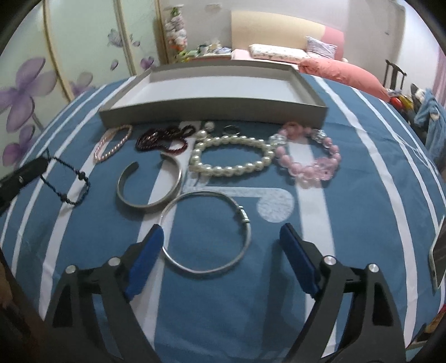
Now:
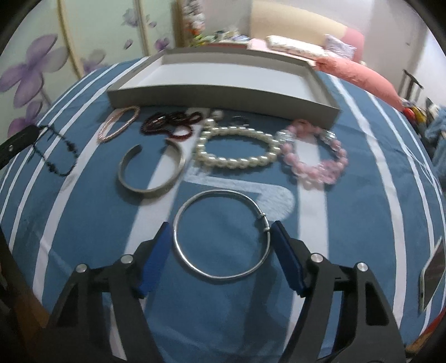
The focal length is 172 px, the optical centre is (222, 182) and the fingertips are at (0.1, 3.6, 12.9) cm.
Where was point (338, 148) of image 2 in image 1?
[330, 145]
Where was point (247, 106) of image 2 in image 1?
[237, 114]
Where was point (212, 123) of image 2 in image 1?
[205, 134]
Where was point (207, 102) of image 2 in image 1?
[198, 115]
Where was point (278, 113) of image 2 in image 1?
[268, 118]
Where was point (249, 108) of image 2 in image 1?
[240, 117]
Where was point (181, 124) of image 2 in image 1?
[175, 138]
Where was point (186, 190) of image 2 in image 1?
[186, 201]
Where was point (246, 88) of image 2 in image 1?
[234, 98]
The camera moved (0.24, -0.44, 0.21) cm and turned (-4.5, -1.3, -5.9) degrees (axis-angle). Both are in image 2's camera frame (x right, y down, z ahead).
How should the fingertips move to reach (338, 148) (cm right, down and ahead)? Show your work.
Match in image 1: (330, 145)
Lens distortion: too large to triangulate
Estimated depth ~ 16.4 cm
Right of the camera ~ 13.6 cm
Down from the camera ~ -3.9 cm
From the fingertips = (right, down, depth) - fingertips = (13.6, -3.9, 16.4) - (0.1, 3.6, 12.9) = (13.5, -7.5, 3.5) cm
Between the fingers? no
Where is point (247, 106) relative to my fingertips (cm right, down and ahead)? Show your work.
Match in image 1: (237, 114)
Lens distortion: small
Without the rotation = (237, 114) rotated by (4.5, 1.3, 5.9) degrees = (249, 100)
Shift in y = 100 - 106 = -6 px, too small to triangulate
Estimated depth ~ 19.3 cm
Right of the camera ~ 3.1 cm
Down from the camera ~ -9.2 cm
From the fingertips = (right, down, depth) - fingertips = (3.1, -9.2, 19.3) - (0.1, 3.6, 12.9) = (3.0, -12.8, 6.4) cm
Between the fingers? no
